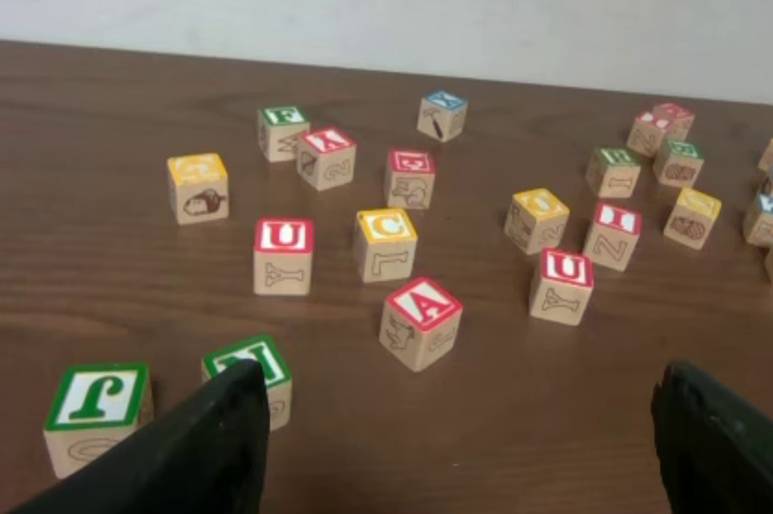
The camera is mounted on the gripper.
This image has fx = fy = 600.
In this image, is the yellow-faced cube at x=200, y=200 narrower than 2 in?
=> yes
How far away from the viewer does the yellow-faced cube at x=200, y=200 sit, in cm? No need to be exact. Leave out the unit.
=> 36
